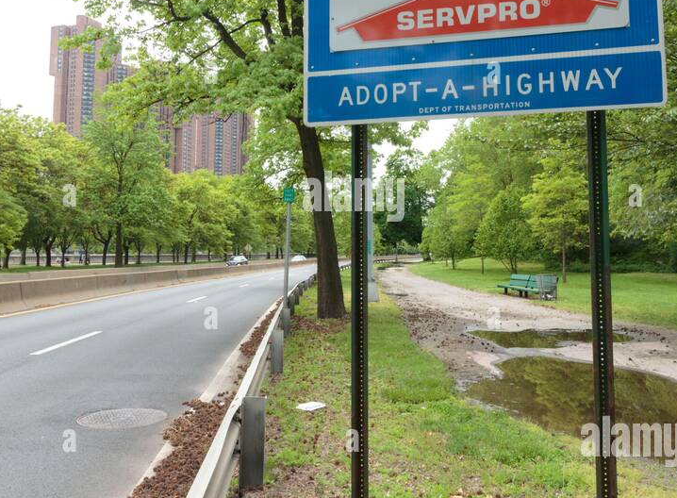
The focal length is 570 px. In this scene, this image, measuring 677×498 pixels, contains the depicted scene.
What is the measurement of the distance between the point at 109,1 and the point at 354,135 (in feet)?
37.1

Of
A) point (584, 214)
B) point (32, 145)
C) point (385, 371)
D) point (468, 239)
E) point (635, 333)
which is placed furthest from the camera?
point (468, 239)

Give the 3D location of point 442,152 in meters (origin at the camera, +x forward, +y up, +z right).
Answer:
(66.71, 11.37, 12.37)

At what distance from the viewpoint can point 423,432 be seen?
248 inches

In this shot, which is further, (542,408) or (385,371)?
(385,371)

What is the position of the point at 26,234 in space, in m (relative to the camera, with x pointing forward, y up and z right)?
(48.45, 1.22, -25.98)

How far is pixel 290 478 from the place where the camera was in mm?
5048

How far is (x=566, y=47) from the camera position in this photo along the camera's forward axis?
379 cm

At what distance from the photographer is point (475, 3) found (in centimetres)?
393

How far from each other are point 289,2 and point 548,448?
1337cm

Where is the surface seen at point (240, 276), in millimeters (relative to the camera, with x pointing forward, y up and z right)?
(46904, -2276, -7896)

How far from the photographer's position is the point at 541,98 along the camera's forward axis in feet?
12.5

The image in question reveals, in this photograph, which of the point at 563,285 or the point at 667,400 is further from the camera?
the point at 563,285

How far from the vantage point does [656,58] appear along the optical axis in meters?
3.68

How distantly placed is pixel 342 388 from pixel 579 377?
157 inches

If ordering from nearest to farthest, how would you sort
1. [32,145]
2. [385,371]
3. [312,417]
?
[312,417], [385,371], [32,145]

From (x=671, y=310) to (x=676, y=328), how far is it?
4.20 meters

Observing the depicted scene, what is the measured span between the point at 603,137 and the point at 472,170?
48.4 meters

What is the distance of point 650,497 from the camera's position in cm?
463

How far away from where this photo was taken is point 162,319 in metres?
16.2

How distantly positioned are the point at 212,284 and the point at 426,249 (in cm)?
4054

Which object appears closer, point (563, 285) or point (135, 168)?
point (563, 285)

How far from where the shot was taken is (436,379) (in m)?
8.70
